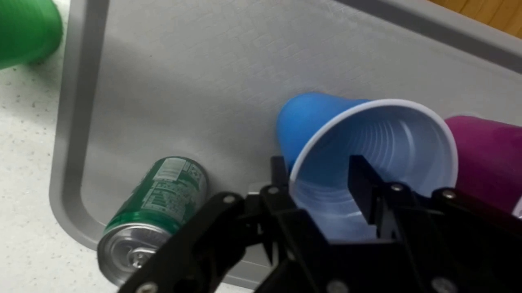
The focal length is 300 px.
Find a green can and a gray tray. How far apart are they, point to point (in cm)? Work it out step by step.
Green can: pixel (165, 200), depth: about 20.1 cm
Gray tray: pixel (185, 72), depth: about 24.8 cm
Offset in the image plane: about 9.8 cm
Depth offset = 24.8 - 20.1 = 4.7 cm
Straight-line distance = sqrt(offset in the image plane^2 + depth offset^2) = sqrt(9.8^2 + 4.7^2) = 10.9 cm
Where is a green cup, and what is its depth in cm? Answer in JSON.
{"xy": [31, 29], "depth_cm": 19.9}
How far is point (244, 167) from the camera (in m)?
0.28
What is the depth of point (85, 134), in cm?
26.2
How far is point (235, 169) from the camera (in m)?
0.28
